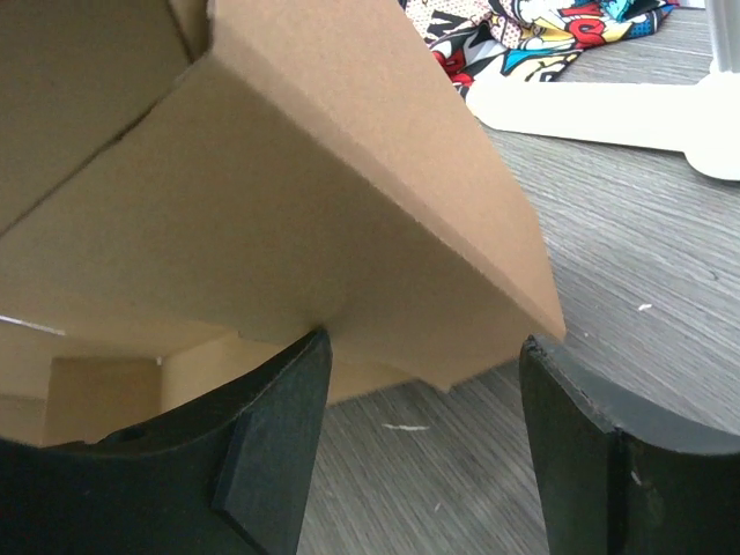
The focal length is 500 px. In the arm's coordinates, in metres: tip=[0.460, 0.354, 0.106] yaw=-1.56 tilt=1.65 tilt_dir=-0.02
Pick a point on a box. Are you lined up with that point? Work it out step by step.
Box: pixel (230, 184)
Where the gripper would land if lowered straight down: (420, 344)
Offset right in the image ≈ -0.005 m
Offset up in the image ≈ -0.016 m (as if seen from straight overhead; perspective puts the point's pixel above the landing spot)
Image right, in the arm's axes = (cos(yaw), sin(yaw)) = (cos(-1.56), sin(-1.56)) = (0.011, -1.000)
Image up, in the arm's axes = (-sin(yaw), cos(yaw)) = (1.000, 0.011)
Move = offset right * image right + offset up * image up = -0.005 * (0.011, -1.000) + (-0.016) * (1.000, 0.011) = (-0.016, 0.005) m
New position = tip + move = (0.460, 0.354) + (-0.016, 0.005) = (0.444, 0.359) m
Distance to move = sqrt((-0.016)^2 + 0.005^2) = 0.017 m
Lined up (within 0.02 m)? 0.017 < 0.02, so yes
